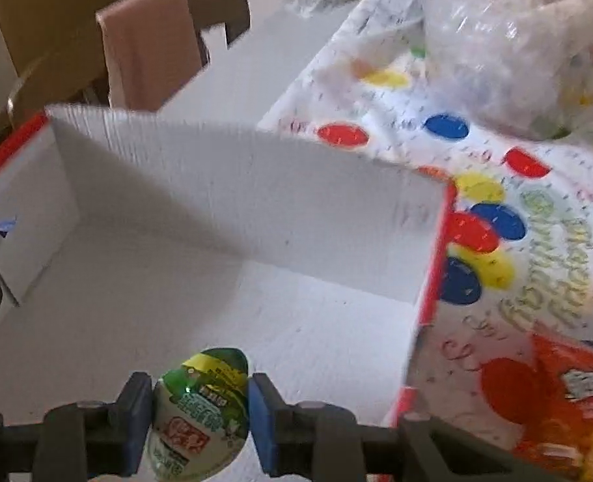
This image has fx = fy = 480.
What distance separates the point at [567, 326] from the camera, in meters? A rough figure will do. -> about 0.31 m
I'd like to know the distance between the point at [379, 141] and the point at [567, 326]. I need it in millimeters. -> about 239 mm
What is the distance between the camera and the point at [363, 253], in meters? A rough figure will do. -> about 0.31 m
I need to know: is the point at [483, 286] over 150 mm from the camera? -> yes
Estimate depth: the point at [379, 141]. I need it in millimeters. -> about 452 mm
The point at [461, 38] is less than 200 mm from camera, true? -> no
